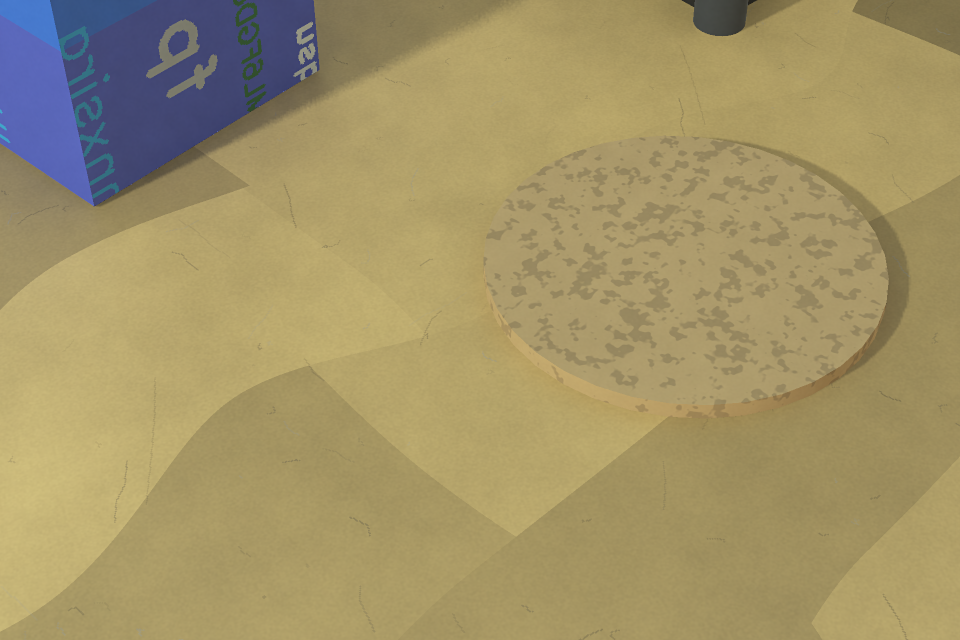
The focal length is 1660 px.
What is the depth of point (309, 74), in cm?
42.6
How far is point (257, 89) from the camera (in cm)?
41.3
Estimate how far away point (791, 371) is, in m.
0.344
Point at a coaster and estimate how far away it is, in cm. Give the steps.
Pixel: (685, 276)
Edge pixels: (483, 263), (887, 290)
Apparent size = sqrt((887 - 483)^2 + (290 - 263)^2) = 405 px
Physical size: about 8.9 cm
Distance = focal length * physical size / apparent size = 1660 * 8.9 / 405 = 36.5 cm
